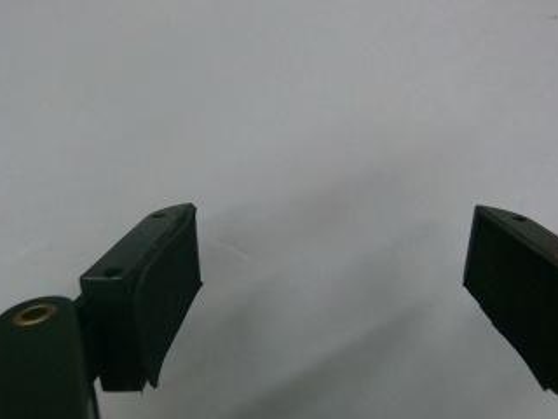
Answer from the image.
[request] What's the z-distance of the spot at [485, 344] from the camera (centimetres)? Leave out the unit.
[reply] 11.5
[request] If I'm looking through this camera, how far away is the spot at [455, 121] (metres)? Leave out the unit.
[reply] 0.153
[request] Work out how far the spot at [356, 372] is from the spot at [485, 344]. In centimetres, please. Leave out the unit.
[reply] 4.2
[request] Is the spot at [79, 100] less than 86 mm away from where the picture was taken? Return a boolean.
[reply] False
